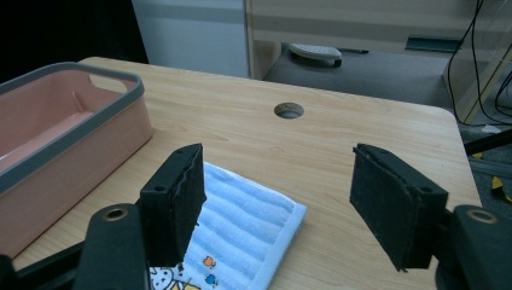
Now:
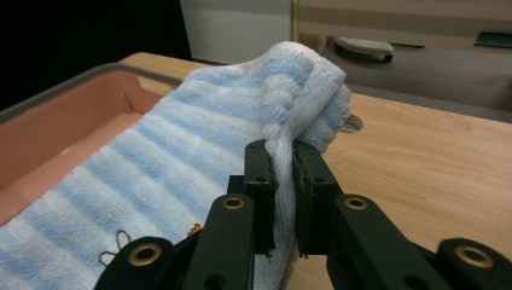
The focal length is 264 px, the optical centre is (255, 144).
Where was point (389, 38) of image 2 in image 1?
[335, 43]
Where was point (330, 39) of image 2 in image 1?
[284, 46]
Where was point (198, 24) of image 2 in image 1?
[154, 33]
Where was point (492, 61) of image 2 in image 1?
[423, 64]
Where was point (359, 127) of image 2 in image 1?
[301, 114]
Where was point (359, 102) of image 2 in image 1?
[301, 93]
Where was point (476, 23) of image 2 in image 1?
[404, 30]
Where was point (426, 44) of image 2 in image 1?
[368, 48]
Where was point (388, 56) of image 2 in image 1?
[337, 61]
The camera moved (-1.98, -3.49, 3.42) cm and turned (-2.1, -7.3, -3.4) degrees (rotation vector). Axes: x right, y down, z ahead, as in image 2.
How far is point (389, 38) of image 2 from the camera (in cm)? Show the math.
Match in image 1: (335, 43)
Lens distortion: small
Without the rotation = (335, 43) rotated by (2.1, 7.3, 3.4) degrees = (382, 33)
Shift in x = 382 - 389 = -7 px, too small to triangulate
Depth by eye ~ 121.0 cm
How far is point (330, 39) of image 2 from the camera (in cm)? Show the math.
Match in image 1: (284, 46)
Lens distortion: small
Without the rotation = (284, 46) rotated by (2.1, 7.3, 3.4) degrees = (326, 35)
Shift in x = 326 - 330 = -4 px, too small to triangulate
Depth by eye ~ 196.0 cm
